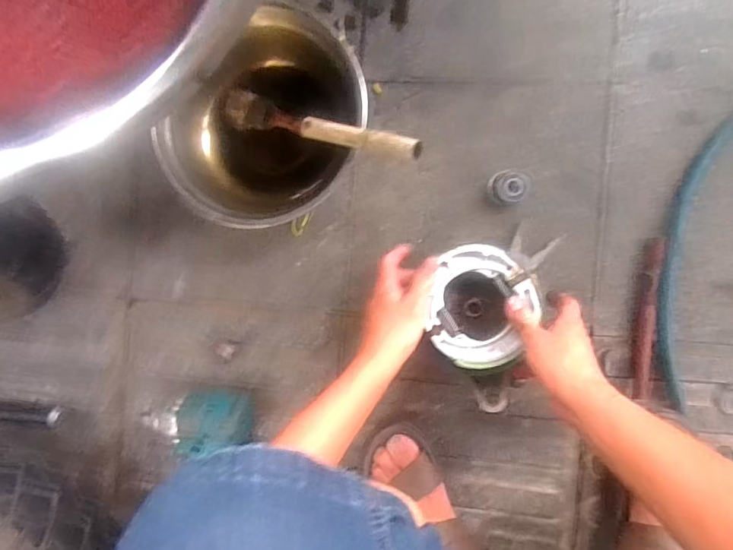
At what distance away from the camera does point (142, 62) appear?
0.968ft

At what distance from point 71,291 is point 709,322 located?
831 millimetres

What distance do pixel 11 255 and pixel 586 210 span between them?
2.047 ft

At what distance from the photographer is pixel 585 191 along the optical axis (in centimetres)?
53.4

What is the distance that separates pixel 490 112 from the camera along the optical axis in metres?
0.546

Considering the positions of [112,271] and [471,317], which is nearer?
[471,317]

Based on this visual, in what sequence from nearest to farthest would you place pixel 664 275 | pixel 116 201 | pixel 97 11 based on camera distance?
pixel 97 11
pixel 664 275
pixel 116 201

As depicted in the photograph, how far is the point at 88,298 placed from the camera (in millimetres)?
632

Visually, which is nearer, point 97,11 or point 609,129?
point 97,11

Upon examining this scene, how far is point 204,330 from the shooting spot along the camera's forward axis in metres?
0.586

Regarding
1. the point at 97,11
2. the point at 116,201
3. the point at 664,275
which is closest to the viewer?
the point at 97,11

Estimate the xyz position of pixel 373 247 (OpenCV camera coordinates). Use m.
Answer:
(0.009, -0.035, 0.572)

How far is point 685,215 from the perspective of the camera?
20.68 inches

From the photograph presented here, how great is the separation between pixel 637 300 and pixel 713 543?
311 mm

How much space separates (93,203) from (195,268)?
17.0cm

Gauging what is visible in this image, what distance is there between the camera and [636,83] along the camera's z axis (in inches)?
20.79

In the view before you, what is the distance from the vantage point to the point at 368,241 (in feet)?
1.881

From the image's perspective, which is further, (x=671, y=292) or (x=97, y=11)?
(x=671, y=292)

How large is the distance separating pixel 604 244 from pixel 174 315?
549mm

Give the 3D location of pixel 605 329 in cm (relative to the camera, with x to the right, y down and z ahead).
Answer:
(28.3, 6.4, 53.2)

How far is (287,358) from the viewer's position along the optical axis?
58.3cm

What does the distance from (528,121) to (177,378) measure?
54.3cm

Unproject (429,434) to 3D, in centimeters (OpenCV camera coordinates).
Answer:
(7.8, 19.9, 56.0)
